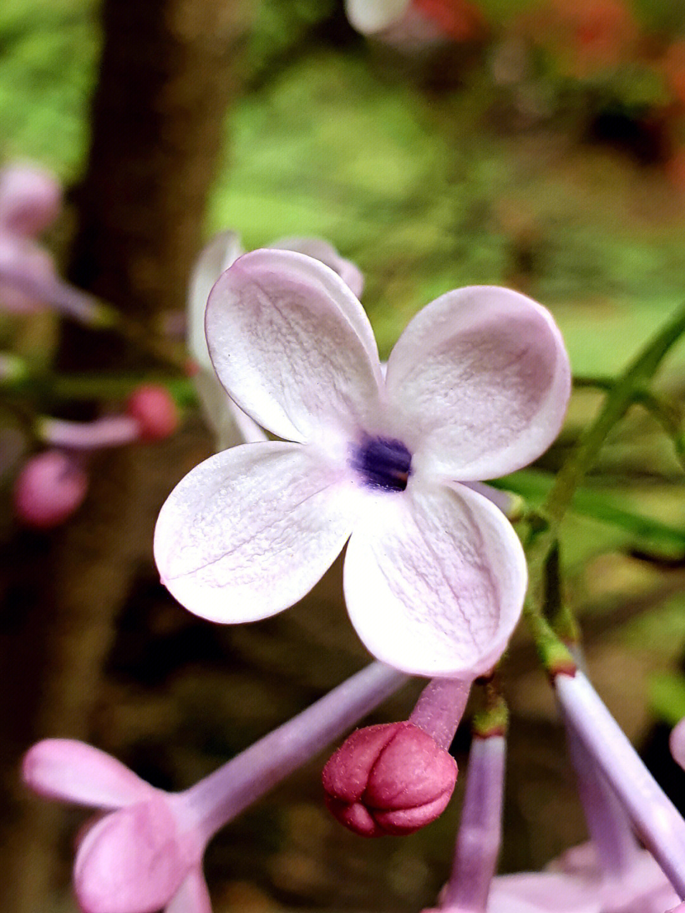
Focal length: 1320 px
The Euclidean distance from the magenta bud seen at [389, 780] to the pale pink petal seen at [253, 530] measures 0.010 metres.
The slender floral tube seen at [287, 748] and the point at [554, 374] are 0.024 metres apart.
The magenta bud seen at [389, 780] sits 0.049 metres from the camera.
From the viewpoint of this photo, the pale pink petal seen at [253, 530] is 0.050 metres away.
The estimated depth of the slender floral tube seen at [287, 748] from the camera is 0.060 metres.
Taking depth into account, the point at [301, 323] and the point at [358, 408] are 0.004 metres apart.
